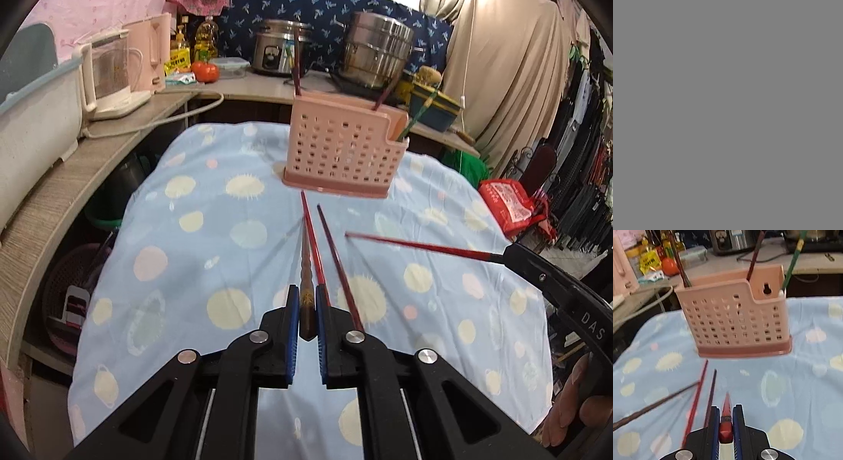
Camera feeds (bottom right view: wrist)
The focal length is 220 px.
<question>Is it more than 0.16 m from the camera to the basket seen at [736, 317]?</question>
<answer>Yes</answer>
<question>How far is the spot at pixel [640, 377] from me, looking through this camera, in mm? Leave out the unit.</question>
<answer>427</answer>
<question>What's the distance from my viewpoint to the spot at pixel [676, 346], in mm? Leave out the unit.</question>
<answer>491</answer>
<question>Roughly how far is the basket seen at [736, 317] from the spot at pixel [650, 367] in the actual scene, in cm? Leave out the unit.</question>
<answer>22.1</answer>
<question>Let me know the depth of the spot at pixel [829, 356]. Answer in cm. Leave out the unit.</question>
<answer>34.6</answer>
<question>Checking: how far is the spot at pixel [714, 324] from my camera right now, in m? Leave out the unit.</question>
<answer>0.380</answer>
